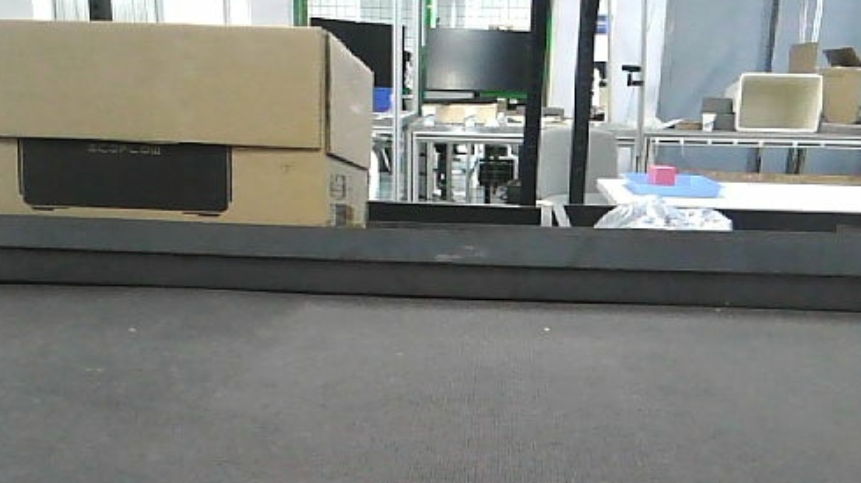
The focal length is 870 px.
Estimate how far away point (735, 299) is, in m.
0.95
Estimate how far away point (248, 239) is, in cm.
96.6
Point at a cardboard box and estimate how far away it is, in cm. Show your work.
Pixel: (81, 118)
Endpoints: (139, 216), (144, 25)
Size in pixels = √((144 − 139)² + (216 − 25)²) = 191 px
True size ≈ 20.8 cm
Depth = focal length × true size / size in pixels = 870 × 20.8 / 191 = 94.7 cm
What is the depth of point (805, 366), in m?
0.76
